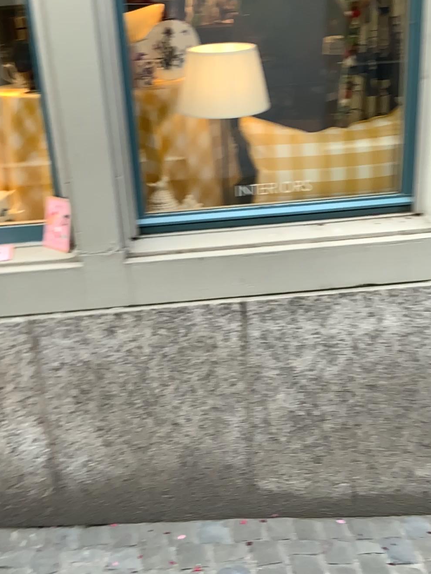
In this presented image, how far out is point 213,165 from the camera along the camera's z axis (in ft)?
7.76

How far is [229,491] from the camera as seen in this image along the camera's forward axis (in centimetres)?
227

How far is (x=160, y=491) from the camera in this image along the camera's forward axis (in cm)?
225

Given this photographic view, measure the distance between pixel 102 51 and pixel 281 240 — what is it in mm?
725

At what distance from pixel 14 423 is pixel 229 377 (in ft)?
2.19

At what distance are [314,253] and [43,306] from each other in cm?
80

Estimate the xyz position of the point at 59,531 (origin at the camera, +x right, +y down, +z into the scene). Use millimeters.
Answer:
(-492, 771, 2212)

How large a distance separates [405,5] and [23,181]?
4.49ft

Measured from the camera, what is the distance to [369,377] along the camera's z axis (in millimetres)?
2153

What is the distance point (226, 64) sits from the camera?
6.77ft

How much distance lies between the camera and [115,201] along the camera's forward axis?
190 cm

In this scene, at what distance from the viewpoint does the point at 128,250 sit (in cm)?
199

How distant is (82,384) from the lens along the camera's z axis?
2.09m

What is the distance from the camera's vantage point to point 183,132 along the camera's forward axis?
7.41ft

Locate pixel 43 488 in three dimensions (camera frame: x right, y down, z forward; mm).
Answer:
(-544, 638, 2213)

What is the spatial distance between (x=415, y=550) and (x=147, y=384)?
3.23 ft

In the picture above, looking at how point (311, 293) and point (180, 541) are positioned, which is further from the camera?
point (180, 541)

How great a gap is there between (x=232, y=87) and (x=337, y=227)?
1.71ft

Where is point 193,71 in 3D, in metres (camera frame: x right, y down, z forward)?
(-0.07, -0.65, 2.08)
